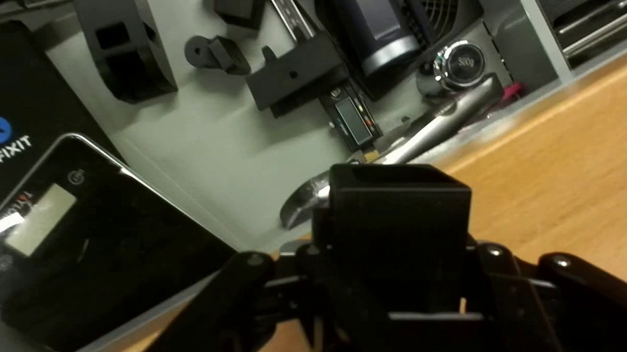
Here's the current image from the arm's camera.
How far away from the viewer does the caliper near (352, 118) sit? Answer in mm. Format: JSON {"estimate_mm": 331}
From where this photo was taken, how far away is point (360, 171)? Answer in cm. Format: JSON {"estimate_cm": 14.8}
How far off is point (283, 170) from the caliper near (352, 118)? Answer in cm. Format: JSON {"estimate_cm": 7.9}
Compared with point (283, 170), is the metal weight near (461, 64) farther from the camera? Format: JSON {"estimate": false}
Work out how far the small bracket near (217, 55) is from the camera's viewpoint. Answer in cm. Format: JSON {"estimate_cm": 30.3}
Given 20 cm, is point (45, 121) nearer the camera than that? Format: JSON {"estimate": false}
